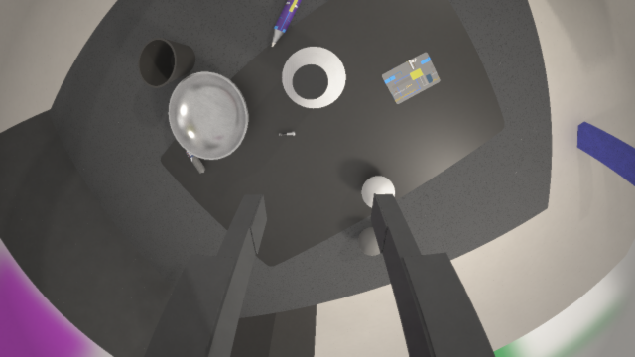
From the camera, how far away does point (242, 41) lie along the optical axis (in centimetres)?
32.4

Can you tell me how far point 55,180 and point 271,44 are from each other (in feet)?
2.124

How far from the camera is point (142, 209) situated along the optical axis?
49.0 centimetres

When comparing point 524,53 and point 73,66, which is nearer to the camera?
point 524,53

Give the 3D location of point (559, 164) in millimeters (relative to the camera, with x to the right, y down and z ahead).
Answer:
(1589, -95, 1040)

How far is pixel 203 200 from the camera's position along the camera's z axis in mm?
464

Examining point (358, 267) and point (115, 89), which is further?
point (358, 267)

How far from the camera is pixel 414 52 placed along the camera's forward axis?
32.1 centimetres

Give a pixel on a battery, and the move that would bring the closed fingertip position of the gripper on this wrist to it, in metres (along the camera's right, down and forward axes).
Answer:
[196,162], offset (-0.221, -0.046, 0.271)

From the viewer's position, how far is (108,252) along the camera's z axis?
471 millimetres

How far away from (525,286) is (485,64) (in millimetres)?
2554

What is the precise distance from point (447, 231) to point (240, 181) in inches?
17.72

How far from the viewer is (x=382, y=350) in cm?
210.0

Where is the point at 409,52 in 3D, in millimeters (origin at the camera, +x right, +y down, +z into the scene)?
(141, -194, 322)

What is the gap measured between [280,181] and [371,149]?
0.171 meters

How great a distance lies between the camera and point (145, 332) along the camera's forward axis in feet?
1.505

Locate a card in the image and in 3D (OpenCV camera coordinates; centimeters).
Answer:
(411, 77), at (14.7, -15.7, 34.0)

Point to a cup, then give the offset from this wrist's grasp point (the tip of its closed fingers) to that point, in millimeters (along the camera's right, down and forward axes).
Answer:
(163, 61), offset (-256, -209, 177)

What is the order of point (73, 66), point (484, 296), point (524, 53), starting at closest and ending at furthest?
point (524, 53)
point (73, 66)
point (484, 296)

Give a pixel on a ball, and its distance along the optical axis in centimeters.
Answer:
(377, 187), 38.0 centimeters

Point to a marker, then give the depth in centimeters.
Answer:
(285, 19), 29.3 centimeters

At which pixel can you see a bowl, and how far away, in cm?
(208, 115), 37.7 cm

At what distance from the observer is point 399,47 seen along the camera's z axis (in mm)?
320
